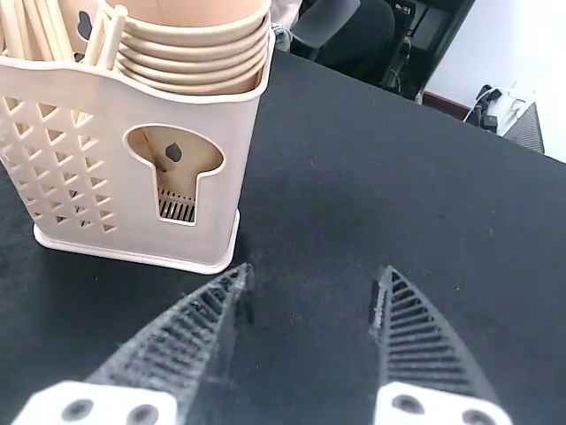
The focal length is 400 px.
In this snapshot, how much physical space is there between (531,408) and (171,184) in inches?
11.04

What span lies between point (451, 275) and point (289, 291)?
0.447 ft

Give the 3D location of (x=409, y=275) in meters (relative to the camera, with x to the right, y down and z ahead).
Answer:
(0.104, 0.054, 0.318)

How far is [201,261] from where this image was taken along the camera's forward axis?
11.23 inches

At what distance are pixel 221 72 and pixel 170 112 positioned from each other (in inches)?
1.14

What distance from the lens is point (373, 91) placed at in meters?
0.468

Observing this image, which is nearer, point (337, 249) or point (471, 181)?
point (337, 249)

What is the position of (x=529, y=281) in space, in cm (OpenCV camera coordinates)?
(21.1, 6.2, 33.8)

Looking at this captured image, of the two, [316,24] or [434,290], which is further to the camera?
[316,24]

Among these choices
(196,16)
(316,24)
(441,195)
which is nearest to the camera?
(196,16)

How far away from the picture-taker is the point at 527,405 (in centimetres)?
27.3

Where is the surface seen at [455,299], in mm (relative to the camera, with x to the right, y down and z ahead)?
(138, 71, 313)

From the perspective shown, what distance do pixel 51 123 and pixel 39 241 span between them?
0.403 ft

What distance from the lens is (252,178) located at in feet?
1.159

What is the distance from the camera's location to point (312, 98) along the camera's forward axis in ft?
1.444

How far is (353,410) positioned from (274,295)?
88mm

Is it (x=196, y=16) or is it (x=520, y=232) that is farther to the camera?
(x=520, y=232)

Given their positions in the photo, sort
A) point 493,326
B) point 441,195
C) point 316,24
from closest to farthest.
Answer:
1. point 493,326
2. point 441,195
3. point 316,24

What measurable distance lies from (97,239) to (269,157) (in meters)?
0.168

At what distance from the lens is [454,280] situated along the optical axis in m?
0.324

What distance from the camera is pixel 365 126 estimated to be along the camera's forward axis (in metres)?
0.428

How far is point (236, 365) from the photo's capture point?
0.836ft

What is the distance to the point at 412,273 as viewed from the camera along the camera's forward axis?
32.1 centimetres
